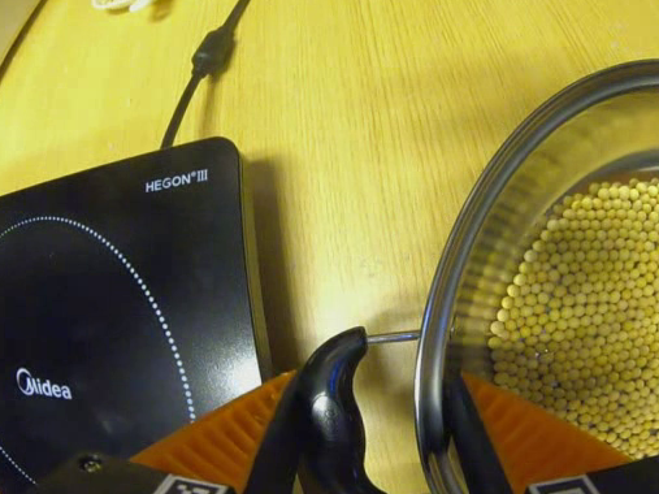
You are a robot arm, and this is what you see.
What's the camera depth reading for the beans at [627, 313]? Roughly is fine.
Approximately 18 centimetres
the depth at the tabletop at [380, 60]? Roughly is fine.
Approximately 24 centimetres
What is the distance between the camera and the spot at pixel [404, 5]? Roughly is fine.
Approximately 25 centimetres
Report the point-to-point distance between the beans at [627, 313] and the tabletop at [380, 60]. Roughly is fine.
Approximately 23 centimetres
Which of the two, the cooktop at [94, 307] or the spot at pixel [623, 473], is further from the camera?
The cooktop at [94, 307]
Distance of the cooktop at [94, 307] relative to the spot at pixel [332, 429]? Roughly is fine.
Approximately 13 centimetres
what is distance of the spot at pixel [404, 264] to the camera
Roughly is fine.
Approximately 21 centimetres
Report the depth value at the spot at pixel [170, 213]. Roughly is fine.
Approximately 18 centimetres
